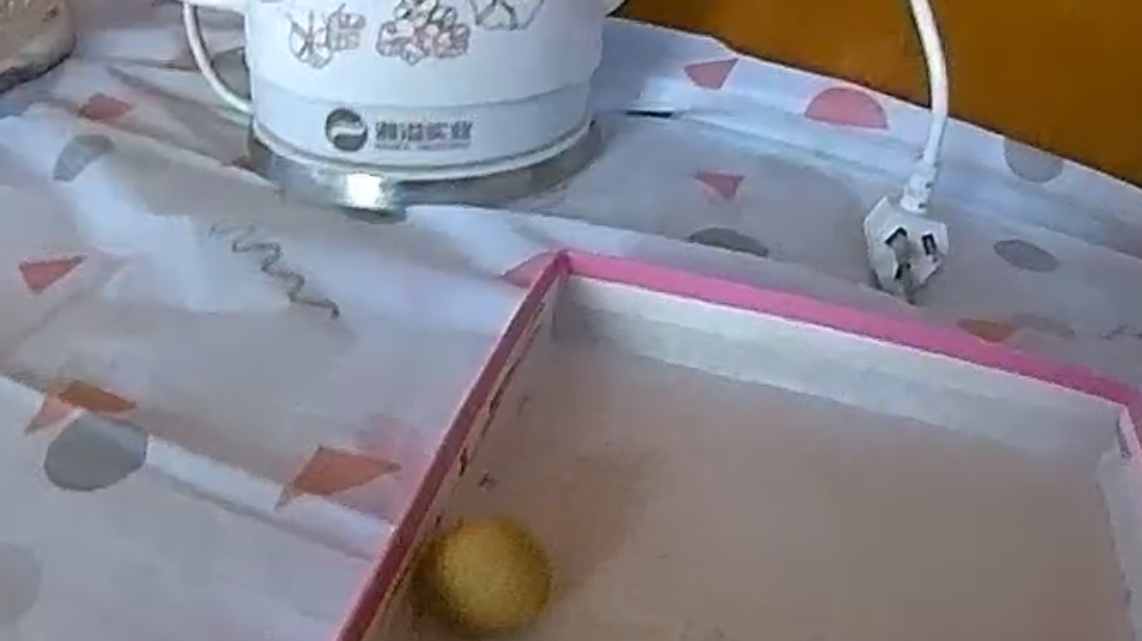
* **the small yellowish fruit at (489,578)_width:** 27mm
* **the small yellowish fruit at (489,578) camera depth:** 219mm
